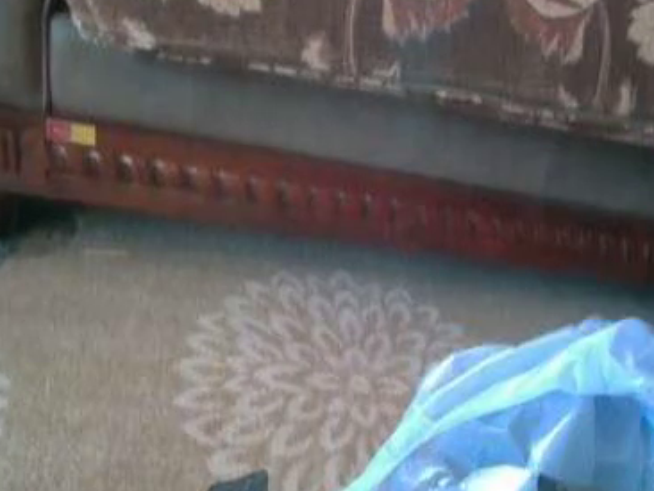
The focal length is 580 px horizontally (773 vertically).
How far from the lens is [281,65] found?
26.84 inches

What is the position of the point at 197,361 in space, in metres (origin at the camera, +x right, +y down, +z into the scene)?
(-0.157, 0.108, 0.725)

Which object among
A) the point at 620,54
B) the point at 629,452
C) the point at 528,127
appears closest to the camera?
the point at 629,452

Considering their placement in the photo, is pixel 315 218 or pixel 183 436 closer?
pixel 183 436

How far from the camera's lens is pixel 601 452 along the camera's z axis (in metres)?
0.288

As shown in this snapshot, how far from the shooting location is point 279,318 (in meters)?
0.823

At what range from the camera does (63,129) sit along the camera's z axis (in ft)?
2.467

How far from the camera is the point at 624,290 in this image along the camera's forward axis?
107.0cm

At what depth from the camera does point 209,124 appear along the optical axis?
78.3 cm

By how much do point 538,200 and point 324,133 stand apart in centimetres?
33.7

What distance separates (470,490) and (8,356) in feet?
1.986

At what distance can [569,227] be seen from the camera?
2.868 feet

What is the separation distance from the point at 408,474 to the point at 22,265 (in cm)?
70.9

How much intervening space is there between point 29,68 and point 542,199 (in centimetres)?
70.1

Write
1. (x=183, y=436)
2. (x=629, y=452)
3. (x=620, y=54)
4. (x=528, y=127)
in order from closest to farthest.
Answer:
1. (x=629, y=452)
2. (x=183, y=436)
3. (x=620, y=54)
4. (x=528, y=127)

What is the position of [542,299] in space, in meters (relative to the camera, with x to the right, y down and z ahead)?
(0.382, 0.071, 0.996)

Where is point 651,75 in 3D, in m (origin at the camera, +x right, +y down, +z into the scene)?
(0.417, -0.164, 0.723)

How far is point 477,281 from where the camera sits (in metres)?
0.997

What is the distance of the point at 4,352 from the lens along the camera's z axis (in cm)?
68.0

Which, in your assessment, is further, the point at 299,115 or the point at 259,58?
the point at 299,115

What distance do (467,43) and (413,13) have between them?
71 millimetres

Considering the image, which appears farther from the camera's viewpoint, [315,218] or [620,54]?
[315,218]

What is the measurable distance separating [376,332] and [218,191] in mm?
264
